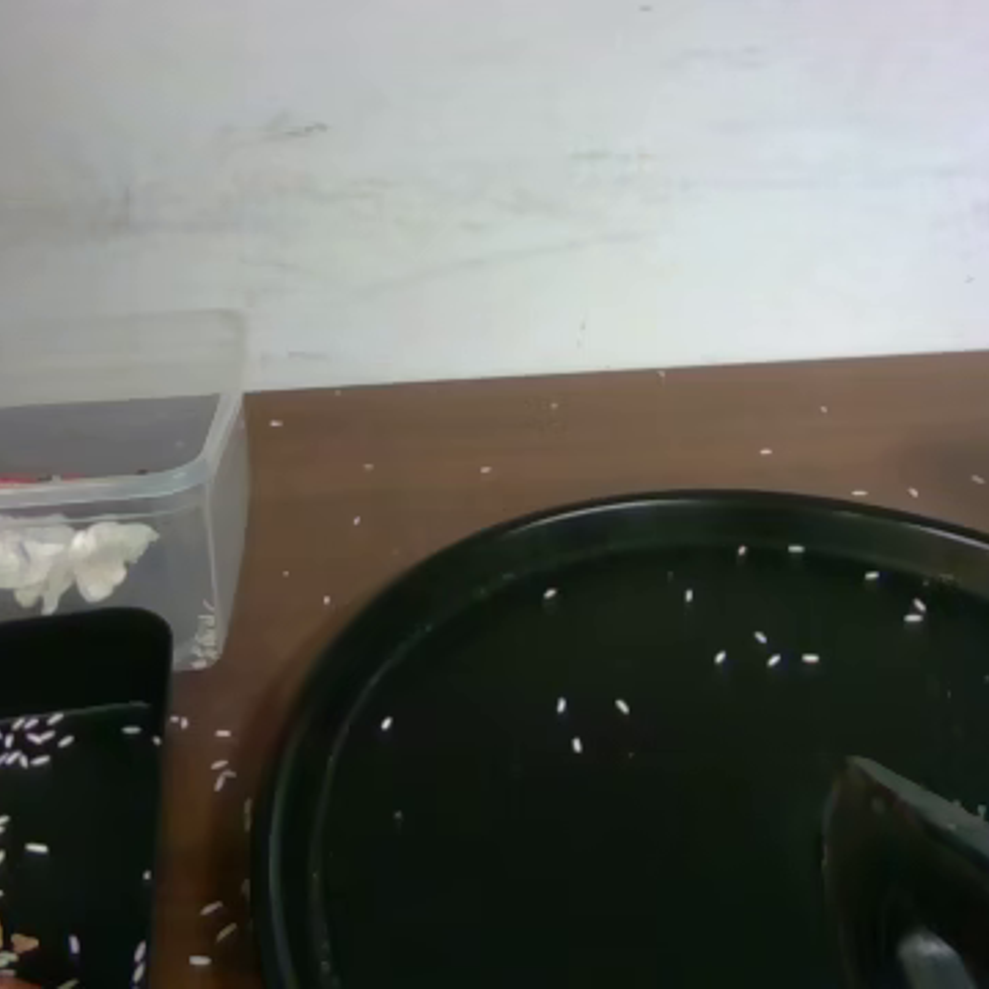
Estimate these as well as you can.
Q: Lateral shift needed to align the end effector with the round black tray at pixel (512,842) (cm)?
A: right: 3.8 cm
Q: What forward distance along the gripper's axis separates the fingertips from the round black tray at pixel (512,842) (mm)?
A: 139 mm
